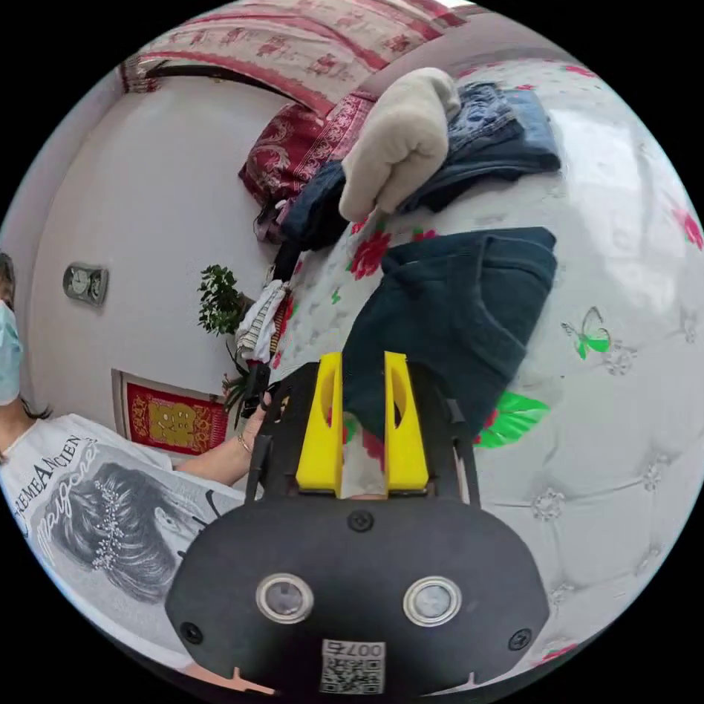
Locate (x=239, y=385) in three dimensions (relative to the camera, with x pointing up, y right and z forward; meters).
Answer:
(-0.271, -0.947, 1.597)

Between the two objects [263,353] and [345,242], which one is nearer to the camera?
[345,242]

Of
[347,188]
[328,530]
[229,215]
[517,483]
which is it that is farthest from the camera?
[229,215]

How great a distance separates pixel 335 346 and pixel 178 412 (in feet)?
7.795

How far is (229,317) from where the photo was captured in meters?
1.125

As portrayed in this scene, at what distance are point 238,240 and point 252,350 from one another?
3.907ft

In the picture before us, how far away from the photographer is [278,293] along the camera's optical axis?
3.161ft

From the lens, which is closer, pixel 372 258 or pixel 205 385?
pixel 372 258

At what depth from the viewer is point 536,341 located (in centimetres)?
17.9

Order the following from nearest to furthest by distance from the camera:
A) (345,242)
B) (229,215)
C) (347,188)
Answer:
(347,188), (345,242), (229,215)

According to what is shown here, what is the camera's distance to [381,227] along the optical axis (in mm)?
519

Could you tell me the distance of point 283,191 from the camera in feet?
3.580

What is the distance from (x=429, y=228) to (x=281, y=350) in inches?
30.06

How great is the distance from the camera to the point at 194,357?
1597mm

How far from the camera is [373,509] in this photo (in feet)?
0.149

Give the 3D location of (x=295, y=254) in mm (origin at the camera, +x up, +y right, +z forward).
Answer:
(593, -339, 1170)

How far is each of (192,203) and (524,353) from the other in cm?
222.8

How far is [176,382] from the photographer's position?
157.7 centimetres

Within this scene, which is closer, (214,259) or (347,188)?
(347,188)

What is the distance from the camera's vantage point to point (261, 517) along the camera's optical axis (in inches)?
1.67

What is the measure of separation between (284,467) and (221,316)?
131.3 centimetres

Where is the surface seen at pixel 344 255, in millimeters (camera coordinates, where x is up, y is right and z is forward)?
(322, -23, 655)

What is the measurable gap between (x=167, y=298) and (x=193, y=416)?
4.307ft
